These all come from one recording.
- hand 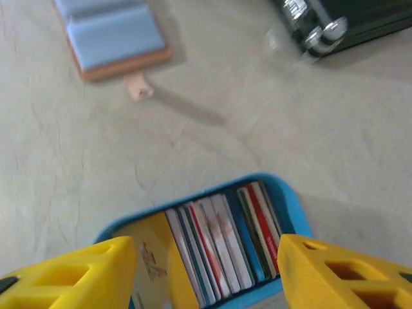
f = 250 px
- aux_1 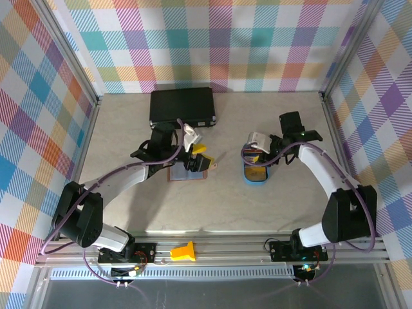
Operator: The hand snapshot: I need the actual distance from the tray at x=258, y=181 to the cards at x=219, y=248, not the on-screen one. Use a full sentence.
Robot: A straight line from the tray at x=258, y=181 to the cards at x=219, y=248 would be 2.9 inches long.
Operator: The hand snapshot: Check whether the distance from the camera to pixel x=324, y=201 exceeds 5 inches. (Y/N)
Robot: Y
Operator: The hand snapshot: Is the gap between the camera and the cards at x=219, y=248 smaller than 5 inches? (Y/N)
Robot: N
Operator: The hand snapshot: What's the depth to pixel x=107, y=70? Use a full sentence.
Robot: By my estimate, pixel x=107, y=70 is 10.9 inches from the camera.
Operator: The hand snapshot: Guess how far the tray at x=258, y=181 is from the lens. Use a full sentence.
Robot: By my estimate, the tray at x=258, y=181 is 9.8 inches from the camera.
